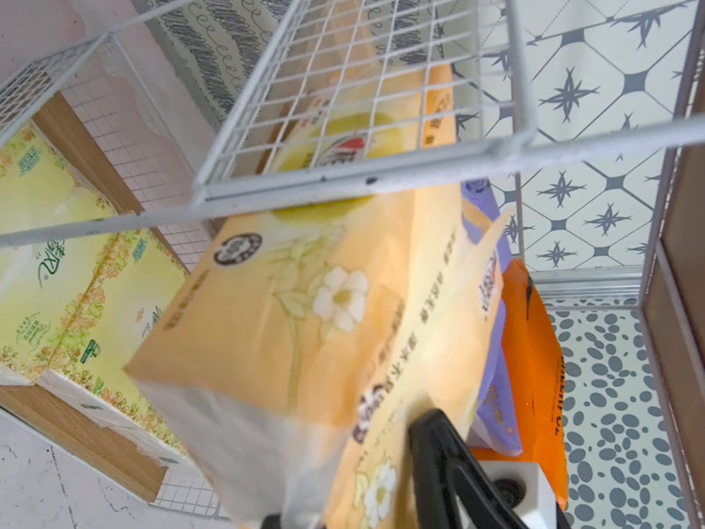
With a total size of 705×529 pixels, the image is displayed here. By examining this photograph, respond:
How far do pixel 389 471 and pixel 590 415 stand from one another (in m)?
0.638

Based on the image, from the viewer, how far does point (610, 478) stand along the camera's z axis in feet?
2.013

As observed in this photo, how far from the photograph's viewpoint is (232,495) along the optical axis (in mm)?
90

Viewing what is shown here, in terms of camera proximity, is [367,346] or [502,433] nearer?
[367,346]

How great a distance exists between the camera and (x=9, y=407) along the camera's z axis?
26.9 centimetres

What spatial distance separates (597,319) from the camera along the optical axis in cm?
73.5

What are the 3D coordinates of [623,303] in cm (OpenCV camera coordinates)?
(39.5, 5.6, 73.7)

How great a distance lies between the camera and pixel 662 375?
35.4 centimetres

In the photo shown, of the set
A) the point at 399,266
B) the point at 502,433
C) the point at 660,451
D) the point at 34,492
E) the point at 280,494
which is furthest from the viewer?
the point at 660,451

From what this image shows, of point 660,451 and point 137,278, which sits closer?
point 137,278

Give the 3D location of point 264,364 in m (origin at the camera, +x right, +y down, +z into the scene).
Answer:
(-0.018, 0.018, 0.086)

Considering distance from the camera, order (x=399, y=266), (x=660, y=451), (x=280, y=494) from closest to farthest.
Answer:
(x=280, y=494), (x=399, y=266), (x=660, y=451)

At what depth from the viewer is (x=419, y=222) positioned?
0.408 feet

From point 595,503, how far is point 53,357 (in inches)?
24.97

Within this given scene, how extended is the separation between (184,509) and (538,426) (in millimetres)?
353

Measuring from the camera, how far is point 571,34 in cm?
46.2

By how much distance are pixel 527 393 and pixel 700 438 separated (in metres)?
0.105

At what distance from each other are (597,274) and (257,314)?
759mm

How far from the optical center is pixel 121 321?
0.977 feet

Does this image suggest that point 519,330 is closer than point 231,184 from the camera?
No

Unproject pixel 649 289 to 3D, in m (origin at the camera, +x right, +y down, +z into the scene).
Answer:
(0.217, 0.018, 0.373)

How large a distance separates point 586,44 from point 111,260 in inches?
18.12

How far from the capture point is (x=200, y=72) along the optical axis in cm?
51.8
